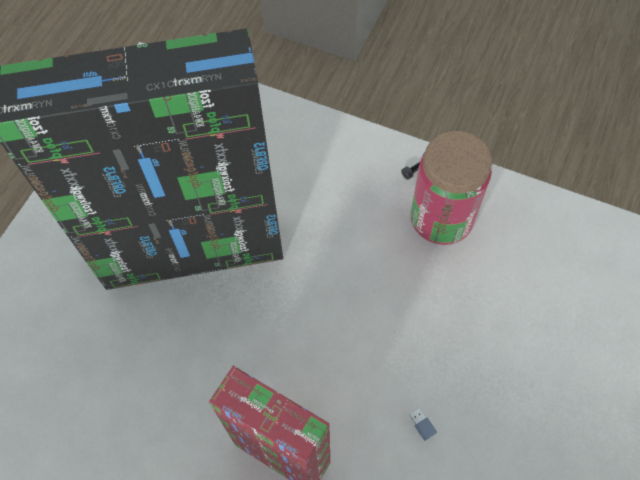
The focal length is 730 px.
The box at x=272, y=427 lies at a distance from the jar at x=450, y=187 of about 30.0 cm.
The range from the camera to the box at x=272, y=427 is 56.9 cm.
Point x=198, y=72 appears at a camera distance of 55.5 cm.
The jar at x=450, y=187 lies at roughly 72.2 cm from the camera.
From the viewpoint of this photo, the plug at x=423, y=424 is 73.3 cm away.
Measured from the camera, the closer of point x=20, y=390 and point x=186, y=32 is point x=20, y=390.
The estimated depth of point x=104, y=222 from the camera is 68.6 cm.
